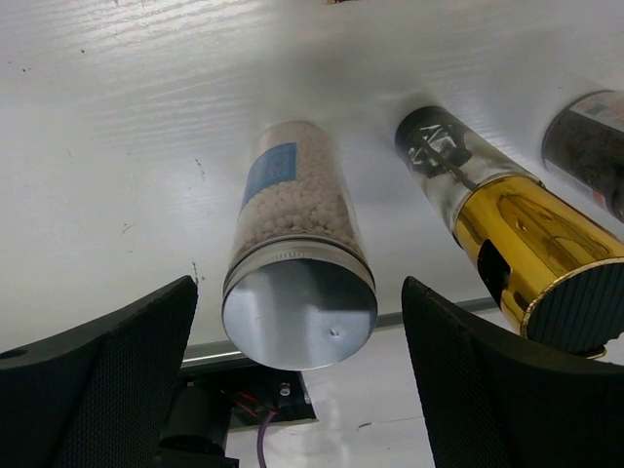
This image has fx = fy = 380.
Along the gripper's pointing direction, how far is the fingertip plane from the metal strip, in centimeters? Return JSON.

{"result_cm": 6.3}

Which direction, left or right, aligns the end effector with the metal strip? Return JSON.

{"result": "left"}

